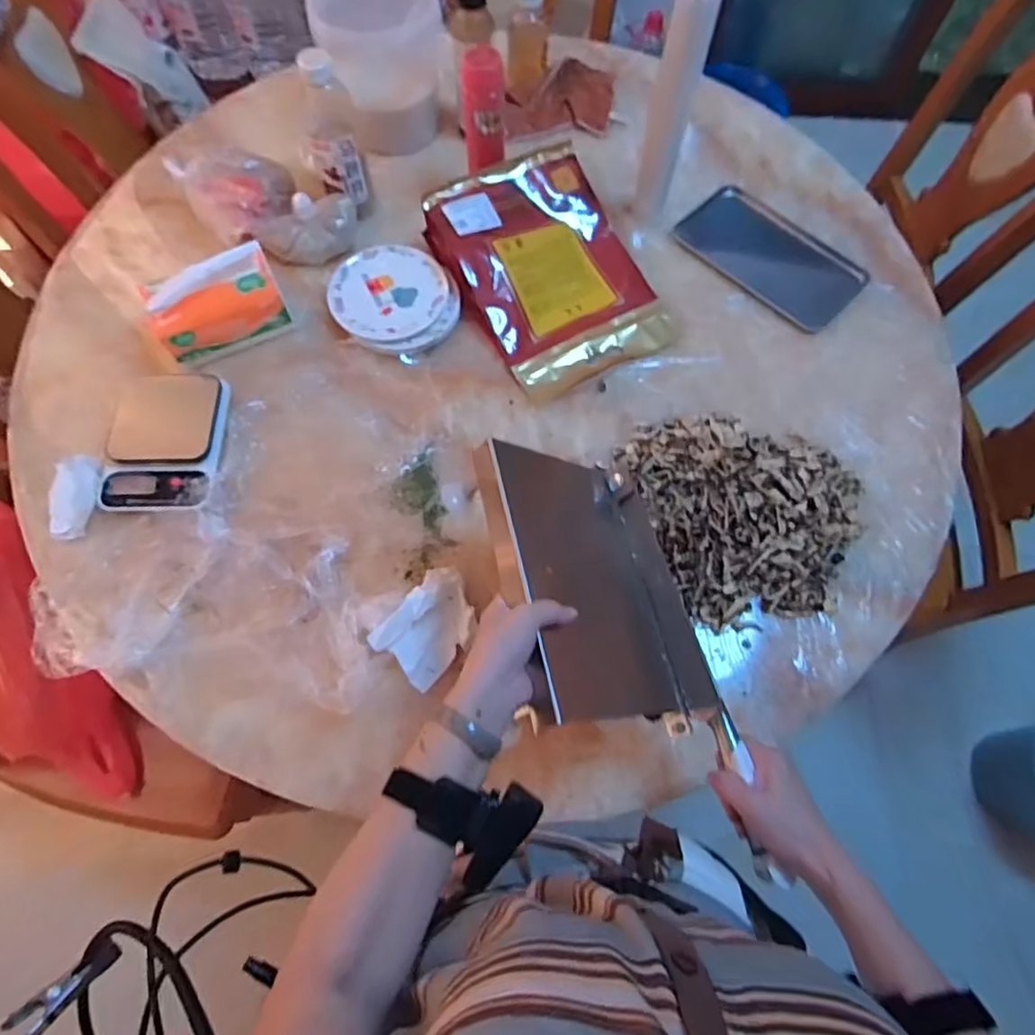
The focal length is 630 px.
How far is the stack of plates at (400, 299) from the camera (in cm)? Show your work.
Endpoints: (326, 299), (460, 299)
Real size ≈ 18.2 cm
Size in the image = 460 - 326 = 134 px
Distance = focal length × real size / size in the image = 630 × 18.2 / 134 = 85.6 cm
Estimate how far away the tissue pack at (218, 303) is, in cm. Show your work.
Endpoints: (150, 334), (276, 280)
Real size ≈ 17.4 cm
Size in the image = √((276 - 150)² + (334 - 280)²) = 137 px
Distance = focal length × real size / size in the image = 630 × 17.4 / 137 = 80.0 cm
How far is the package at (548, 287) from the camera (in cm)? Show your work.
Endpoints: (484, 172), (601, 373)
Real size ≈ 31.5 cm
Size in the image = √((601 - 484)² + (373 - 172)²) = 233 px
Distance = focal length × real size / size in the image = 630 × 31.5 / 233 = 85.2 cm
